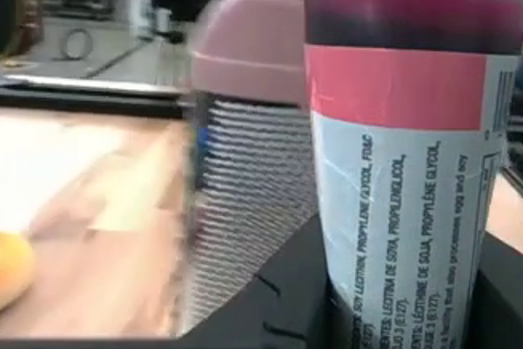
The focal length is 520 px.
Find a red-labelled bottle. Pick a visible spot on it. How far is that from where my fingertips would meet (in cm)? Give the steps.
Where the fingertips would meet: pixel (388, 230), depth: about 11.0 cm
Red-labelled bottle: pixel (416, 24), depth: about 6.1 cm
Forward = object depth - fingertip depth = 6.1 - 11.0 = -4.9 cm
Right of the fingertips: about -0.1 cm
Down from the fingertips: about -3.3 cm
Straight-line distance = sqrt(forward^2 + right^2 + down^2) = sqrt((-4.9)^2 + (-0.1)^2 + (-3.3)^2) = 5.9 cm
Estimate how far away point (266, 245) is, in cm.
22.4
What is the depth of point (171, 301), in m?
0.371
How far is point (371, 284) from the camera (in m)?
0.070
